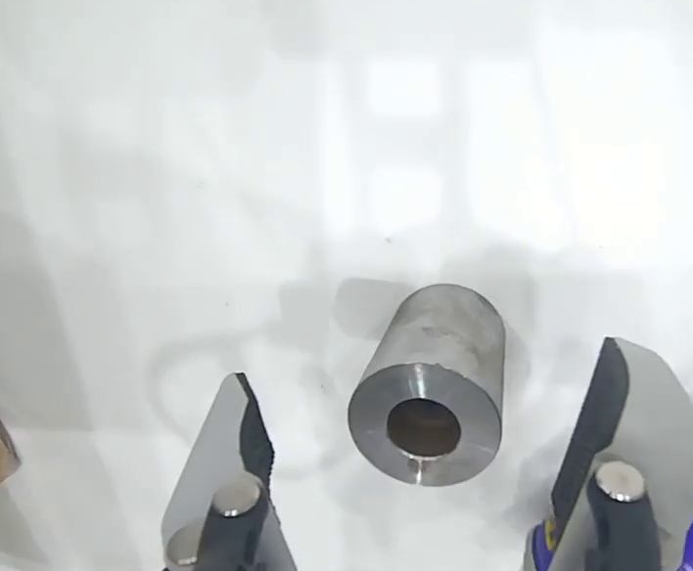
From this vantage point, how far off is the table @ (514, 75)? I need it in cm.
~11.9 cm
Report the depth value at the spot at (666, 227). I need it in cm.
~11.9 cm
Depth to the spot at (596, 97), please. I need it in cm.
~11.4 cm
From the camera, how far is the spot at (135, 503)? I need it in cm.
~24.5 cm
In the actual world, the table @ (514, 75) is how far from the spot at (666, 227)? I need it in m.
~0.058 m
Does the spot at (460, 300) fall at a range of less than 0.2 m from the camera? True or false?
True
